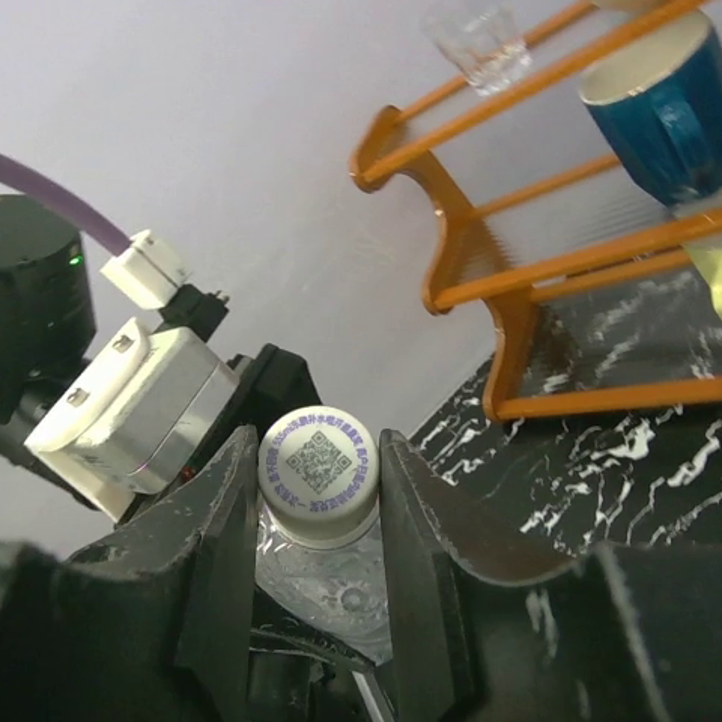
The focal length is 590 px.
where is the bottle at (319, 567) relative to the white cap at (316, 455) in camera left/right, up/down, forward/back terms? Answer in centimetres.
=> 0.0 right; 3.0 down; 1.4 forward
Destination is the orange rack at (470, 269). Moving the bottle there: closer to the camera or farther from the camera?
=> farther
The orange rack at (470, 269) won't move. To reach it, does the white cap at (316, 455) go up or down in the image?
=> up
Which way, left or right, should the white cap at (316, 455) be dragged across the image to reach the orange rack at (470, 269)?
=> right
